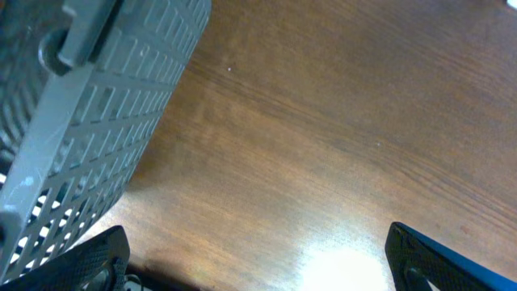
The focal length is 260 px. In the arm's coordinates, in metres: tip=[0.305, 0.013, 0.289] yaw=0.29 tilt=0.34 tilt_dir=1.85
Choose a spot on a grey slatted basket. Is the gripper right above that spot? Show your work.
Grey slatted basket: pixel (102, 102)
Going straight down, the gripper lands at: (258, 146)
Offset right in the picture ~ -0.108 m
Offset up in the picture ~ 0.053 m
Picture right, in the arm's axes = (cos(yaw), sin(yaw)) = (cos(0.29), sin(0.29)) = (0.958, 0.286)
Picture up, in the arm's axes = (-sin(yaw), cos(yaw)) = (-0.286, 0.958)
Move = offset right * picture right + offset up * picture up = -0.108 * (0.958, 0.286) + 0.053 * (-0.286, 0.958) = (-0.119, 0.020) m
Goal = tip + move = (0.305, 0.013) + (-0.119, 0.020) = (0.186, 0.033) m
Length of the move = sqrt((-0.119)**2 + 0.020**2) = 0.121 m
Lined up (within 0.02 m)? 0.121 >= 0.02, so no
